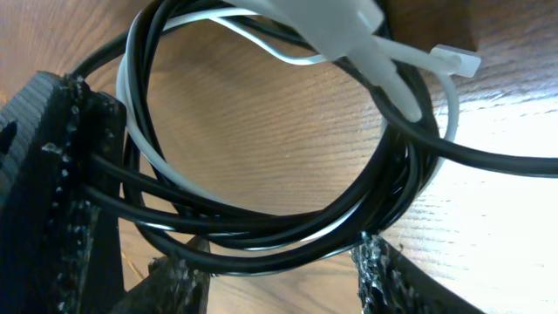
Camera-to-point x=346, y=227 range?
about 93 mm
I'm trying to figure out how much farther back point x=210, y=55 is than point x=453, y=132. Any idea?
about 63 mm
In the actual world, point x=346, y=227 is how far from point x=192, y=201?
about 50 mm
the depth at point x=248, y=140?
about 196 mm
Tell me the distance between point x=222, y=285 and point x=177, y=249.
about 348 mm
